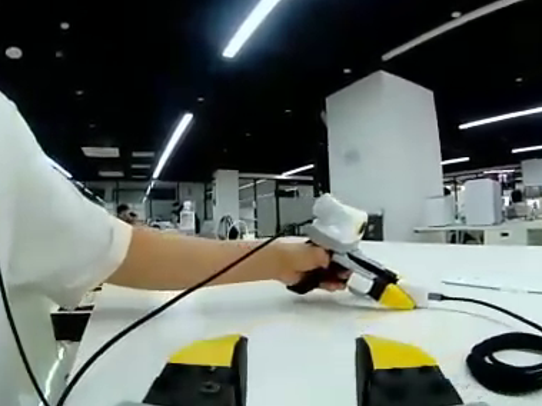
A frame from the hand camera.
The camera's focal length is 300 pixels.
**How far off is the surface at [138, 320] from the thin strip at [521, 286]? In meters, please. Reply in plain English.**
Somewhere around 0.59 metres.

**I'd like to know which is nearer the camera: the surface at [196, 5] or the thin strip at [521, 286]. Reply in plain English.**
The thin strip at [521, 286] is in front.

**What's the depth to the surface at [283, 177]? In meters, please. Reply in plain English.**
Roughly 5.32 metres.

**How do the surface at [170, 86] and the surface at [138, 255] compare, which is closer to the camera? Reply in plain English.**
The surface at [138, 255] is closest.

**Check whether the distance from the camera to the surface at [502, 109] exceeds 6 metres. Answer yes or no.**
No.

**Is the surface at [329, 175] nearer the camera than the surface at [138, 320] is? Answer yes or no.**
No.

